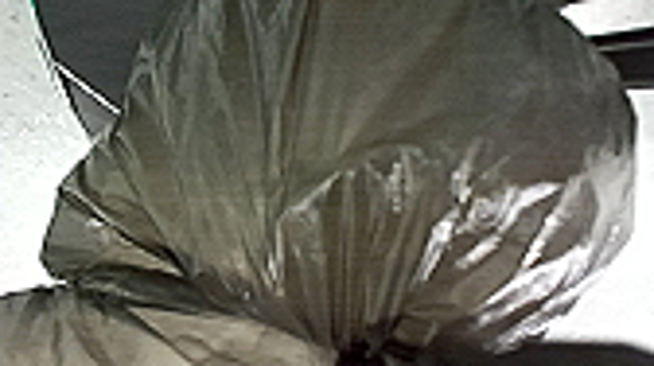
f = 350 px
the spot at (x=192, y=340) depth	14.3 cm
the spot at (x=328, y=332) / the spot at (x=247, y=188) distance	6.3 cm
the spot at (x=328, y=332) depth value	13.4 cm
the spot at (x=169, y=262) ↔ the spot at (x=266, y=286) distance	4.6 cm
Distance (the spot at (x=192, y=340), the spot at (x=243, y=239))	5.0 cm
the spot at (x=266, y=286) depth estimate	13.3 cm
